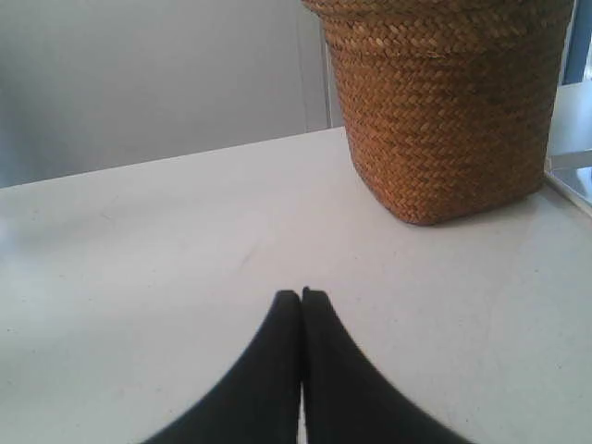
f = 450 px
The distance between the lens and pixel 253,92 is 1024mm.
Pixel 259,225 and pixel 310,210 are 62mm apart.
Relative to the camera, pixel 259,225 sits at a depth of 511mm.
Going straight from pixel 345,95 to pixel 59,255 covers 351mm.
Of pixel 310,210 and pixel 351,413, the camera is farther from pixel 310,210.
Relative to the camera, pixel 345,95 sits at a depth of 465mm.
Pixel 59,255 has a depth from the camera of 498mm.
Pixel 114,169 has a depth from the camera of 708mm.
